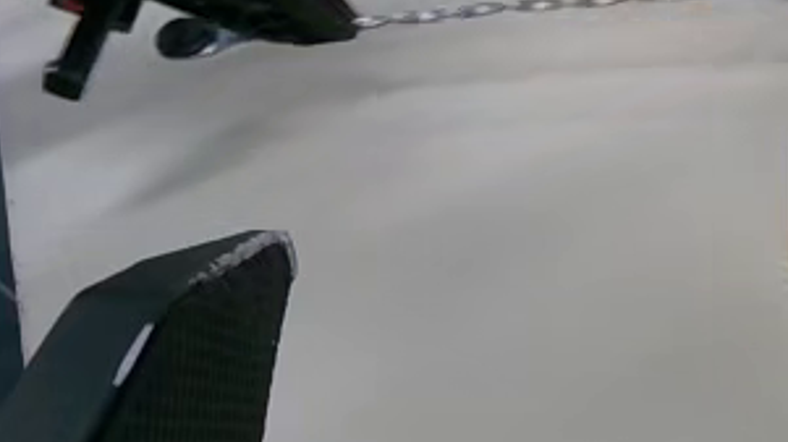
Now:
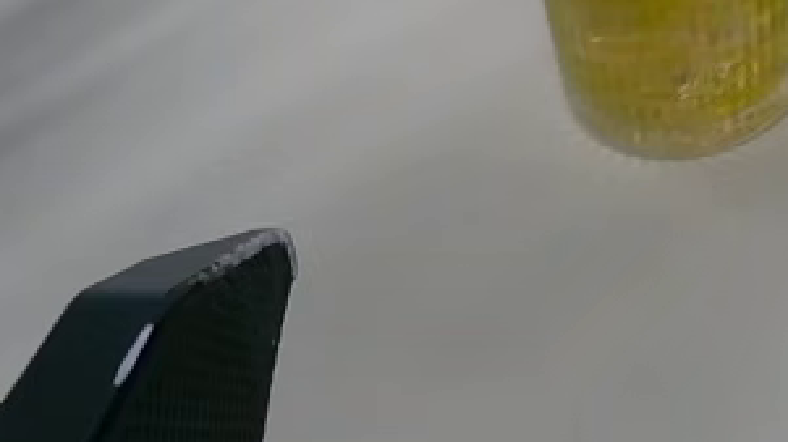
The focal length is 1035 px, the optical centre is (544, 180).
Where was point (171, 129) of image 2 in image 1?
[405, 206]
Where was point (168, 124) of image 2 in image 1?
[403, 200]
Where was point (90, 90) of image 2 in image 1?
[335, 151]
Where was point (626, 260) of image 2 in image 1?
out of view
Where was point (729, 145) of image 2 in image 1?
out of view
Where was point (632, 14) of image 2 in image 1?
out of view
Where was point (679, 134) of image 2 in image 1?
out of view
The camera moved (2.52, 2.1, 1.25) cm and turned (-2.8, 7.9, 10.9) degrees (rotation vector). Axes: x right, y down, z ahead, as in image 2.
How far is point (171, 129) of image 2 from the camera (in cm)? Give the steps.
In image 1: (405, 206)
Lens distortion: small
With the camera's turn undone = (405, 206) rotated by (2.8, -7.9, -10.9) degrees = (260, 196)
Shift in x = 260 - 171 = 89 px
Pixels from centre = 260 - 544 = -284 px
Depth = (focal length * move right - pixels from centre * move ahead) / shift = (1035 * 2.52 - (-284) * 1.25) / 89 = (2608.2 - (-355)) / 89 = 2963.2 / 89 = 33.3 cm
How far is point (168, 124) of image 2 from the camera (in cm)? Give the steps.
In image 1: (403, 200)
Lens distortion: small
With the camera's turn undone = (403, 200) rotated by (2.8, -7.9, -10.9) degrees = (257, 190)
Shift in x = 257 - 168 = 89 px
Pixels from centre = 257 - 544 = -287 px
Depth = (focal length * move right - pixels from centre * move ahead) / shift = (1035 * 2.52 - (-287) * 1.25) / 89 = (2608.2 - (-358.75)) / 89 = 2966.95 / 89 = 33.3 cm
